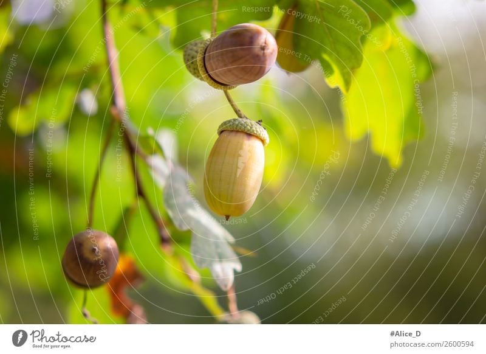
### Please report how much more distance separates the camera from the thin twig at x=147, y=203 than from the acorn cap at x=245, y=128.
Roughly 4.1 cm farther from the camera.

### Not the pixel distance, the real one: how far is the thin twig at x=147, y=203 from the acorn at x=236, y=166?
5.8 cm

### distance camera the spot at x=48, y=214
I'd say 29.7 cm.

